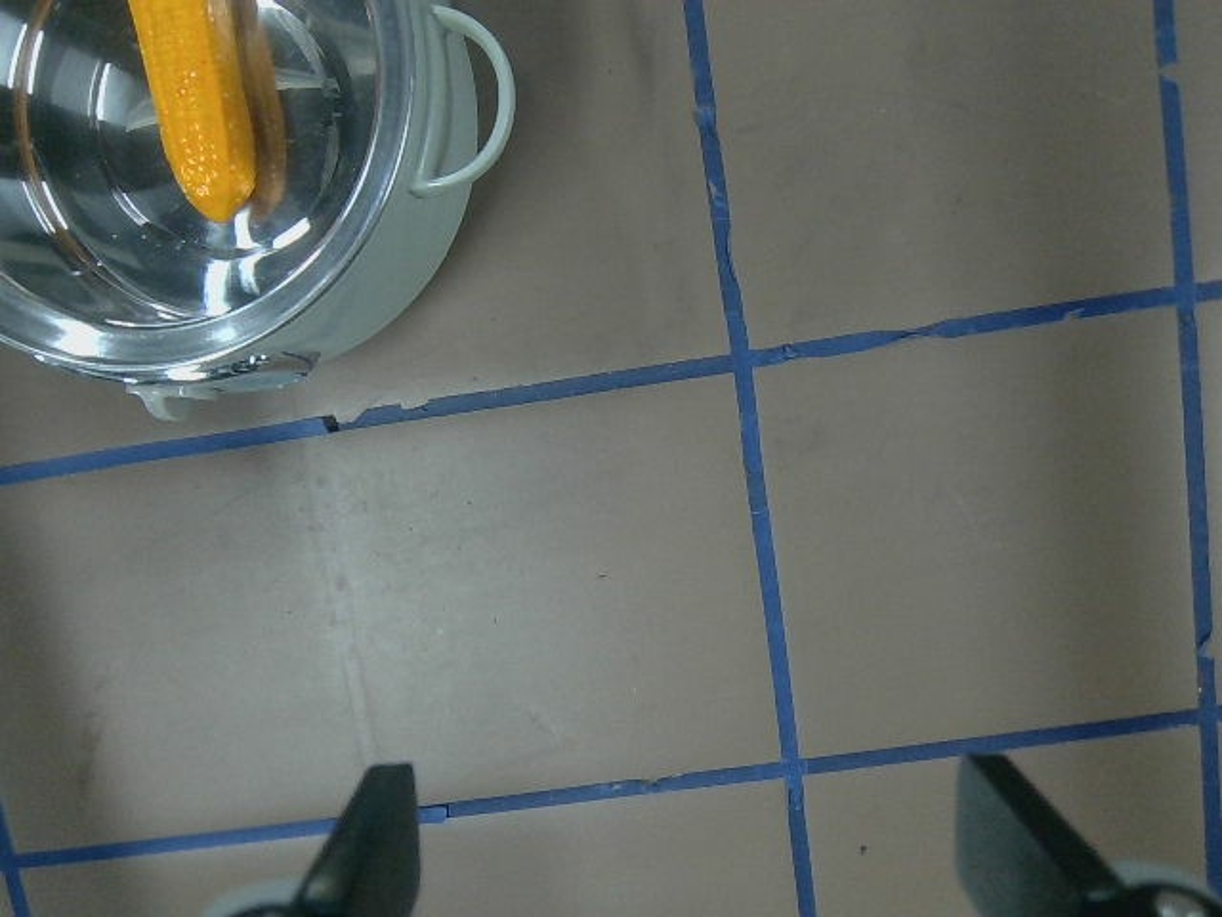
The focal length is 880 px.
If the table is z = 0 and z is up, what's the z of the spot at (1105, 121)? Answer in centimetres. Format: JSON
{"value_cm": 0.0}
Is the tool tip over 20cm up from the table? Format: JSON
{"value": true}
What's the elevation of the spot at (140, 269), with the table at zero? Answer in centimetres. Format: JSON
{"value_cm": 7.4}
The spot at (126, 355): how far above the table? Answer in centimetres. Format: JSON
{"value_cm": 12.4}
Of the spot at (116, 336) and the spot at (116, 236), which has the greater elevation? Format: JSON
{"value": "spot at (116, 336)"}
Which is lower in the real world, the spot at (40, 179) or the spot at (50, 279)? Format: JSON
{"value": "spot at (40, 179)"}
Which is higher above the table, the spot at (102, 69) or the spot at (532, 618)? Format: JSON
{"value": "spot at (102, 69)"}
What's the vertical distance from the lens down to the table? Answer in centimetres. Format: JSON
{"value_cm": 48.7}
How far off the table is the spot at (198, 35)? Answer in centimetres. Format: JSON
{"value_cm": 8.7}
